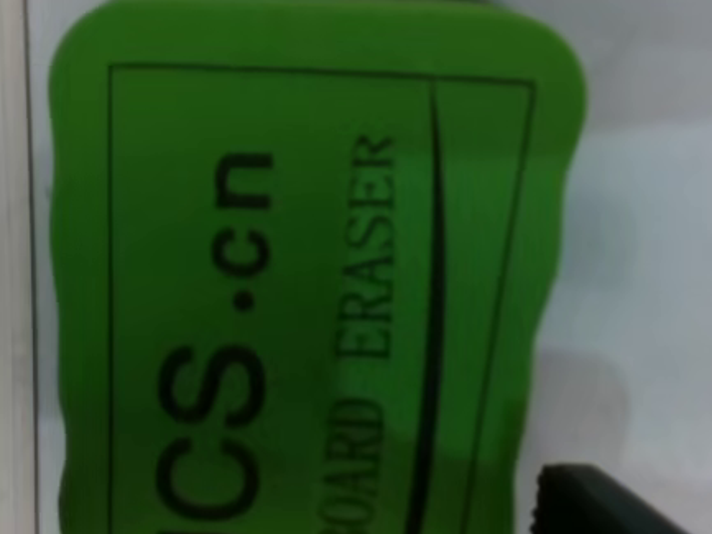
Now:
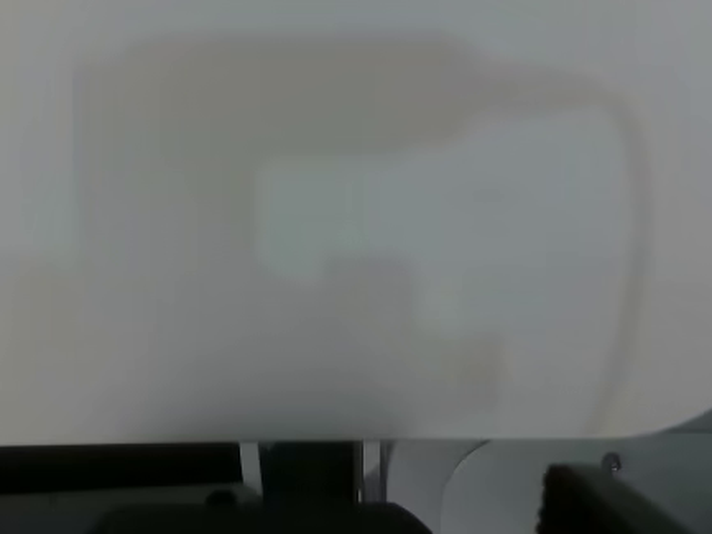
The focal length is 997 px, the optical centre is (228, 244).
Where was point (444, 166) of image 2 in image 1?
out of view
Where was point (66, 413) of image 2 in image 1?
out of view
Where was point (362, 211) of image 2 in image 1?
out of view
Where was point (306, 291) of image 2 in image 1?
out of view
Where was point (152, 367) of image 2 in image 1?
out of view
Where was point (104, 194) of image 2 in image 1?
out of view
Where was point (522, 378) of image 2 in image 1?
out of view
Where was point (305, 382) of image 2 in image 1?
out of view
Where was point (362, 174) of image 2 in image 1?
out of view
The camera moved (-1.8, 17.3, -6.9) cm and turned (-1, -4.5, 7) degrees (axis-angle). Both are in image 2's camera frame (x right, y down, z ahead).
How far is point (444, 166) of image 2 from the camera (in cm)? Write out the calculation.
In image 1: out of view, so can't triangulate
Depth by eye ≈ 27.7 cm
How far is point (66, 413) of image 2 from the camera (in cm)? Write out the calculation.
In image 1: out of view, so can't triangulate
Depth by eye ≈ 31.7 cm
